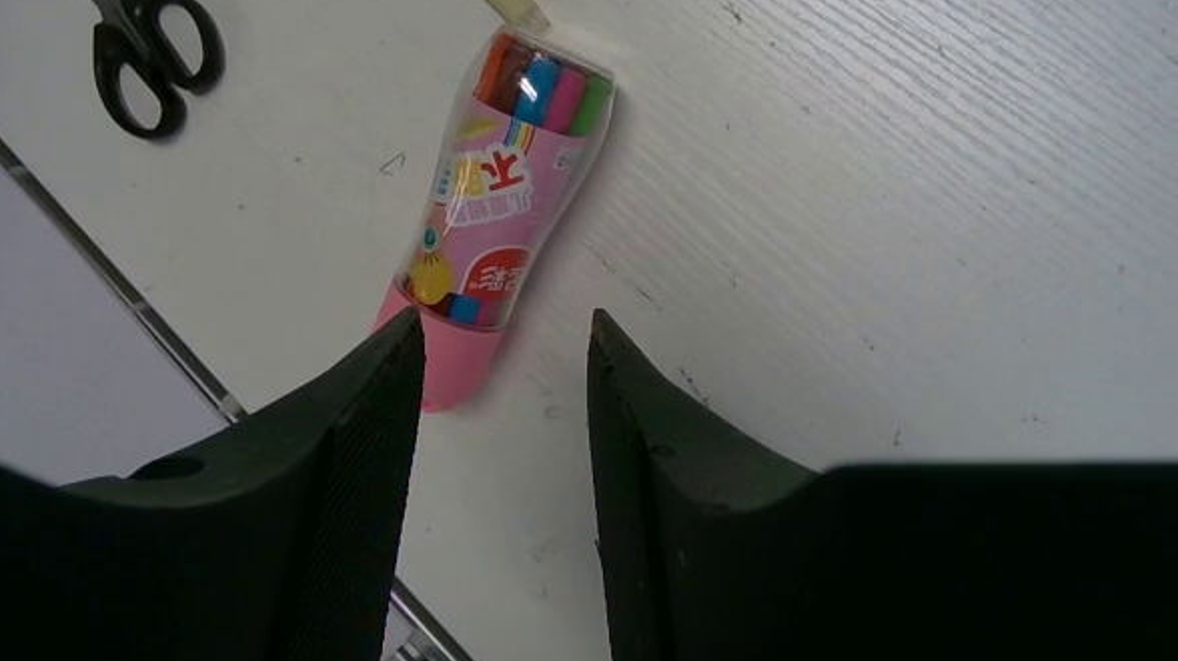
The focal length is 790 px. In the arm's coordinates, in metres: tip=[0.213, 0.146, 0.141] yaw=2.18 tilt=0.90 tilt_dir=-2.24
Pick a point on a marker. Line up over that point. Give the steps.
Marker: pixel (539, 81)
Where the gripper would land: (647, 273)
Gap right in the picture ~ -0.025 m
Gap up in the picture ~ 0.061 m
Picture right, in the arm's axes = (cos(yaw), sin(yaw)) = (cos(2.18), sin(2.18)) = (-0.572, 0.820)
Picture up, in the arm's axes = (-sin(yaw), cos(yaw)) = (-0.820, -0.572)
Move = gap right * picture right + gap up * picture up = -0.025 * (-0.572, 0.820) + 0.061 * (-0.820, -0.572) = (-0.036, -0.055) m
Target = tip + move = (0.213, 0.146) + (-0.036, -0.055) = (0.177, 0.091) m
Distance to move = sqrt((-0.036)**2 + (-0.055)**2) = 0.066 m
Lined up already (within 0.02 m)? 0.066 >= 0.02, so no
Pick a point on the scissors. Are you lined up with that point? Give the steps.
Scissors: pixel (129, 41)
Where the gripper would land: (647, 273)
Gap right in the picture ~ -0.227 m
Gap up in the picture ~ 0.094 m
Picture right, in the arm's axes = (cos(yaw), sin(yaw)) = (cos(2.18), sin(2.18)) = (-0.572, 0.820)
Picture up, in the arm's axes = (-sin(yaw), cos(yaw)) = (-0.820, -0.572)
Move = gap right * picture right + gap up * picture up = -0.227 * (-0.572, 0.820) + 0.094 * (-0.820, -0.572) = (0.053, -0.240) m
Target = tip + move = (0.213, 0.146) + (0.053, -0.240) = (0.266, -0.094) m
Distance to move = sqrt(0.053**2 + (-0.240)**2) = 0.246 m
Lined up (within 0.02 m)? 0.246 >= 0.02, so no
